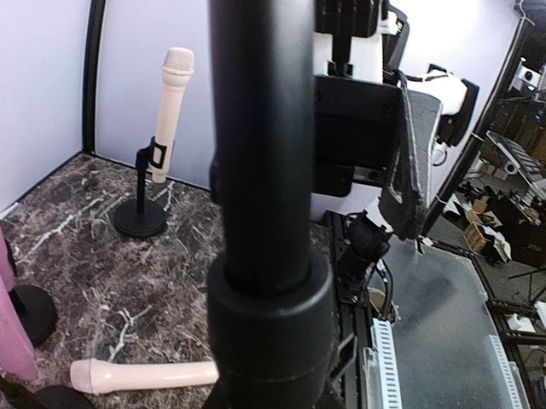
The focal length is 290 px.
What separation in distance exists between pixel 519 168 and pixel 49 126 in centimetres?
113.3

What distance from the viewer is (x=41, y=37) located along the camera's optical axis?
0.417m

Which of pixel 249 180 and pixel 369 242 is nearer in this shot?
pixel 249 180

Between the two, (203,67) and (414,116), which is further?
(203,67)

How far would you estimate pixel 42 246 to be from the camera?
0.431 meters

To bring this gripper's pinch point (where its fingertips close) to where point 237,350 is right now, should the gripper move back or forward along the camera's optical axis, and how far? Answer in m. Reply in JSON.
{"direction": "back", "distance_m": 0.053}

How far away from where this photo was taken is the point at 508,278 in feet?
7.255

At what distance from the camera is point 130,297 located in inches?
16.68

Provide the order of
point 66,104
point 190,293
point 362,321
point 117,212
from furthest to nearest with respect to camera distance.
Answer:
point 66,104 → point 117,212 → point 362,321 → point 190,293

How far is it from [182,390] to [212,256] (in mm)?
271

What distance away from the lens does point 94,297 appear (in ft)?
1.305

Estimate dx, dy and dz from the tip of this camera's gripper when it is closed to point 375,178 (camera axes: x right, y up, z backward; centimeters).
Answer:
(6.4, 7.0, -7.5)

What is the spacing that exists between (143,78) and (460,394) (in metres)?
1.004

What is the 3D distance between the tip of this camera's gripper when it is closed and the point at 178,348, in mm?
353

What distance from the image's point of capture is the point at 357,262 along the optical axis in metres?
0.568

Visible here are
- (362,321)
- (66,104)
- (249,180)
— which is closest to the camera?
(249,180)

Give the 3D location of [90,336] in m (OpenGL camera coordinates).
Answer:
(-0.257, -0.191, -0.347)

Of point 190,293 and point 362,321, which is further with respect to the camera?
point 362,321

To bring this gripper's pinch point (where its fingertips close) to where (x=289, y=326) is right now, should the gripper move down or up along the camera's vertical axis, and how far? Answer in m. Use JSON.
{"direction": "up", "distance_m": 0.038}

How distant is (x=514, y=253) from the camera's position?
2.472 m

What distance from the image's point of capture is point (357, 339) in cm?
47.2

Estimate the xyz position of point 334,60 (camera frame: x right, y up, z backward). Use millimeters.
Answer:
(40, 84, -152)

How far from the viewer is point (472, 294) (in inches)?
25.86

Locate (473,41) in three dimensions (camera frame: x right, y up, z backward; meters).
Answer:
(0.483, 0.384, -0.488)

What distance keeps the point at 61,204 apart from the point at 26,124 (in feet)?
0.665

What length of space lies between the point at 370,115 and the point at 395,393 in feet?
1.540

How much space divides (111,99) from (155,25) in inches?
9.41
